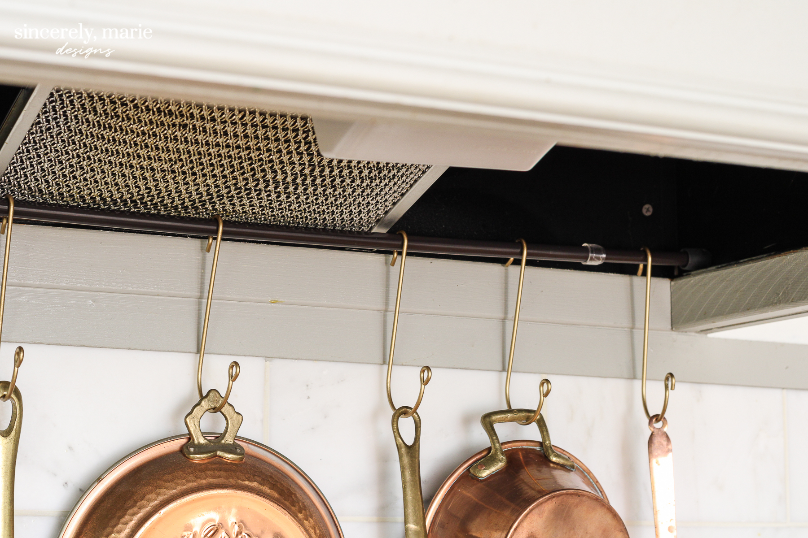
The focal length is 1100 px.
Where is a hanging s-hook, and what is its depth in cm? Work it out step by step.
Location: (204, 325)
Edge pixels: (216, 215), (216, 412)
Size in pixels = 412 − 215 = 197 px
Physical size ≈ 12.0 cm
Depth = focal length × physical size / size in pixels = 1100 × 12.0 / 197 = 67.0 cm
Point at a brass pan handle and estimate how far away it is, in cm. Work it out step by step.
Location: (497, 446)
Edge pixels: (491, 443), (549, 439)
Size in pixels = √((549 − 491)² + (443 − 439)²) = 58 px
Physical size ≈ 3.8 cm
Depth = focal length × physical size / size in pixels = 1100 × 3.8 / 58 = 72.1 cm
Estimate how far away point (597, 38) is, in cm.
45.2
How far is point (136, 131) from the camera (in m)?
0.604
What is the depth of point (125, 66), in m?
0.422
